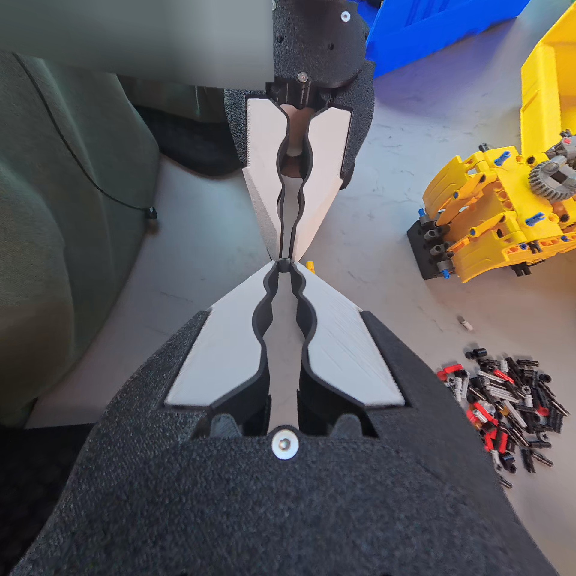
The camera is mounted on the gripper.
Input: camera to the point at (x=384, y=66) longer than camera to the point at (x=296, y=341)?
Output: Yes
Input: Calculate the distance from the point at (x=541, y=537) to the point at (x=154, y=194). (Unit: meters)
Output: 0.479 meters or so.
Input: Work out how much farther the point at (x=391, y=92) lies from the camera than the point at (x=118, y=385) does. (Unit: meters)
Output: 0.090 meters behind.
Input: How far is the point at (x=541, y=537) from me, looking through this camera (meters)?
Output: Maybe 0.189 meters.
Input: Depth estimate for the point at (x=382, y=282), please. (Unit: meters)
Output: Somewhere near 0.249 meters.
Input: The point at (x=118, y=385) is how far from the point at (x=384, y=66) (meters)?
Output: Around 0.480 meters.
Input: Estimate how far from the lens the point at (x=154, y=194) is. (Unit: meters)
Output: 0.285 meters or so.
